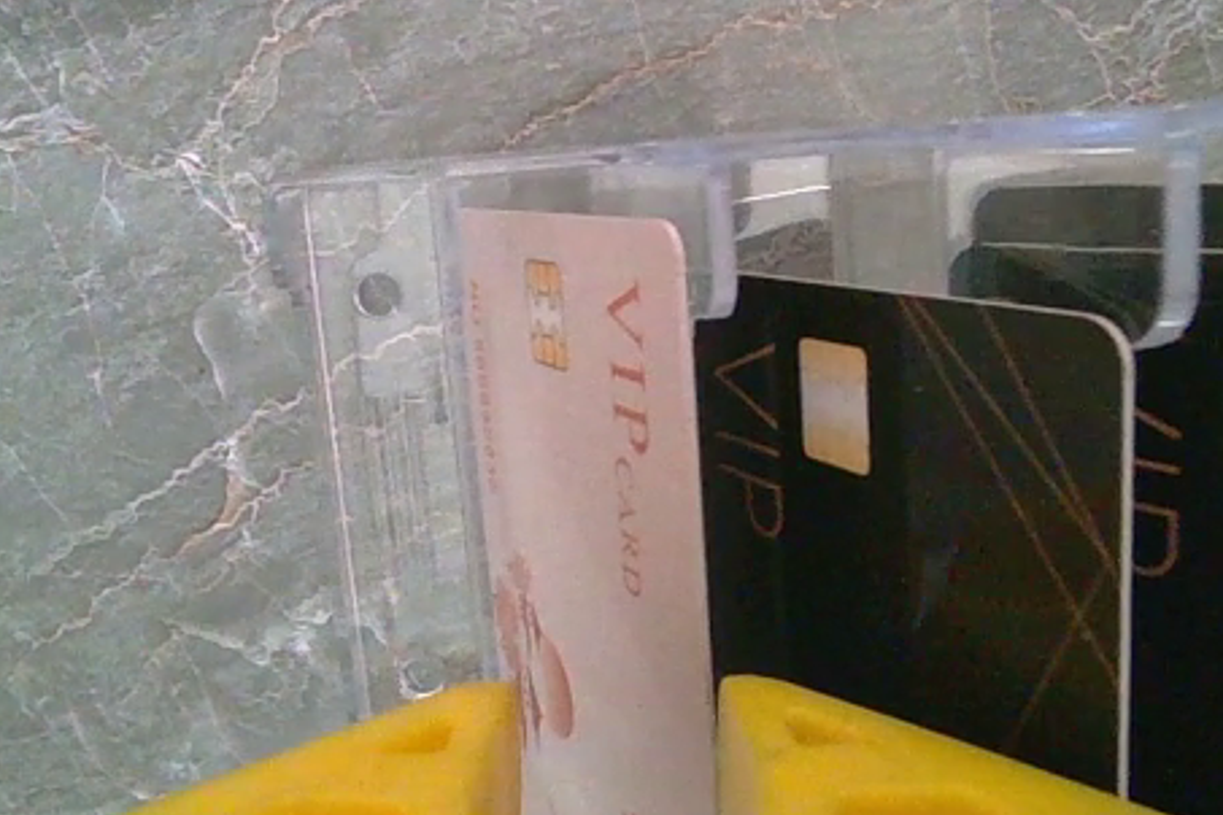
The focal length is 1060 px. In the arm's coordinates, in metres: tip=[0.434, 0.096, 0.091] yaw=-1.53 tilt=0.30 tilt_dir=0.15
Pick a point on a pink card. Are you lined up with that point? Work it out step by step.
Pink card: pixel (587, 500)
Spot straight below the gripper: (618, 702)
Error right in the picture ≈ -0.003 m
Error up in the picture ≈ 0.018 m
Picture right, in the arm's axes = (cos(yaw), sin(yaw)) = (cos(-1.53), sin(-1.53)) = (0.041, -0.999)
Picture up, in the arm's axes = (-sin(yaw), cos(yaw)) = (0.999, 0.041)
Move = error right × picture right + error up × picture up = -0.003 × (0.041, -0.999) + 0.018 × (0.999, 0.041) = (0.018, 0.004) m
Target = tip + move = (0.434, 0.096) + (0.018, 0.004) = (0.452, 0.100) m
Length of the move = √(0.018² + 0.004²) = 0.018 m
Lined up (within 0.02 m)? 0.018 < 0.02, so yes
